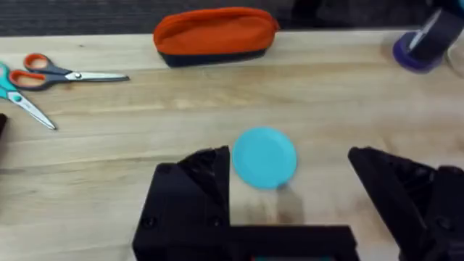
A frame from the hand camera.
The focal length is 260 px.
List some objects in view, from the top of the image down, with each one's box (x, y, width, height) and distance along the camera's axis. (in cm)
orange pencil case: [154, 7, 125, 60]; 49.9 cm
black tape roll: [407, 9, 57, 54]; 50.5 cm
purple tape roll: [393, 32, 49, 41]; 57.3 cm
orange-handled scissors: [9, 54, 120, 37]; 50.6 cm
turquoise round lid: [232, 127, 65, 61]; 47.4 cm

